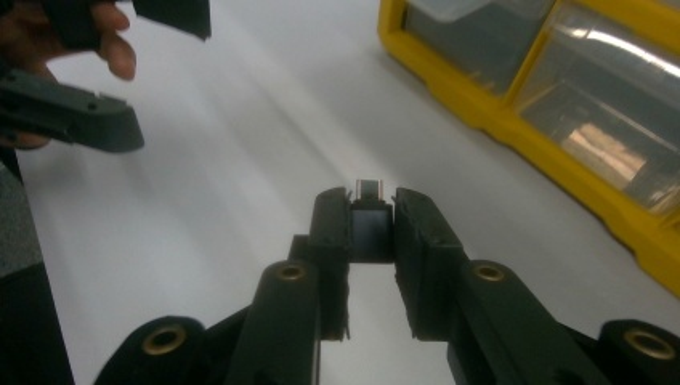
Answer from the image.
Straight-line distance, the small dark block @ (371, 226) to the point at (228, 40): 312 millimetres.
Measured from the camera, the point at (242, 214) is 232 millimetres away.
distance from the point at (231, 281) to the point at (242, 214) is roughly 46 millimetres
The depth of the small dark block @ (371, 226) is 91 millimetres.
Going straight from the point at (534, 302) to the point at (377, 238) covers 40 millimetres.
